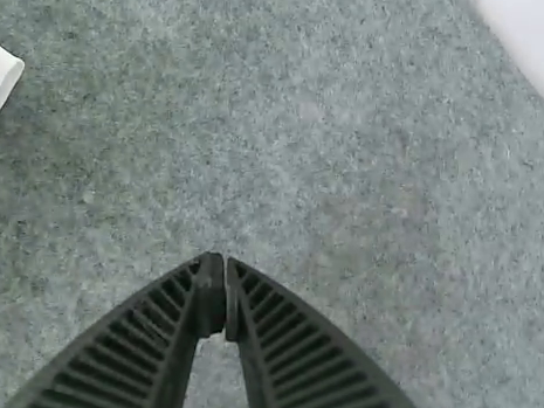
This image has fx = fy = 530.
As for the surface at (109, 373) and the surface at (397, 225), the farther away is the surface at (397, 225).
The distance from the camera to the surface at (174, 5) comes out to 260 mm.
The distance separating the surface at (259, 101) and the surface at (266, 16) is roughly 45 mm.
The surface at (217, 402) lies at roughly 275 mm from the camera.
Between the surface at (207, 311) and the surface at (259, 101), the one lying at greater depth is the surface at (259, 101).
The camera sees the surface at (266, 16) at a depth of 277 mm.
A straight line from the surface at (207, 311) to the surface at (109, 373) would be 33 mm long.
